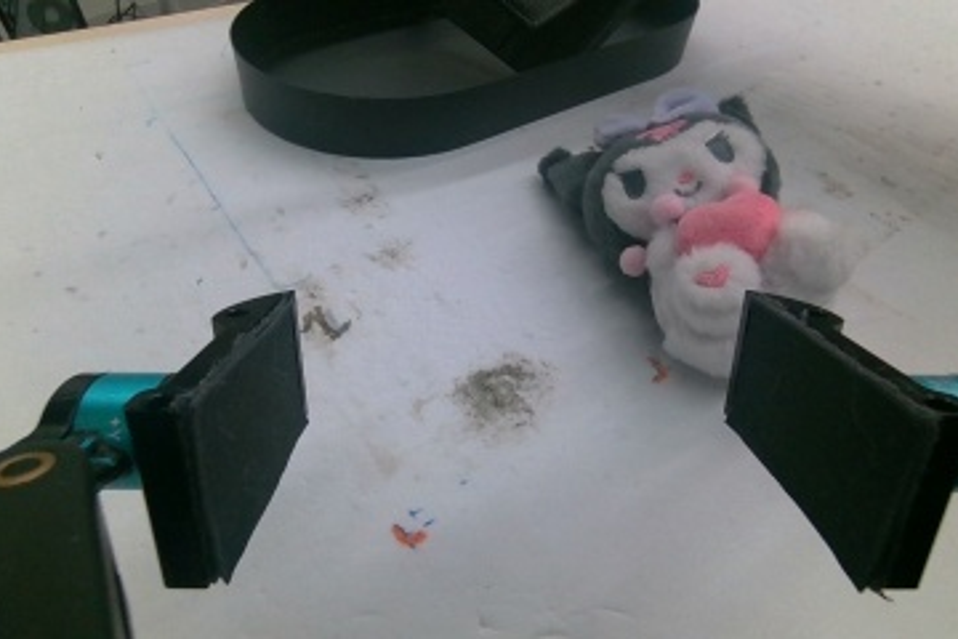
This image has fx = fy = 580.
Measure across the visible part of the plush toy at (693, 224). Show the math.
True size ≈ 6.1 cm
Opposite edges: (627, 272), (776, 165)
Size in pixels = √((776 - 627)² + (272 - 165)²) = 183 px
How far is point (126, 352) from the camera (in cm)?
18.6
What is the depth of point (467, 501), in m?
0.159
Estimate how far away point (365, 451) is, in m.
0.168
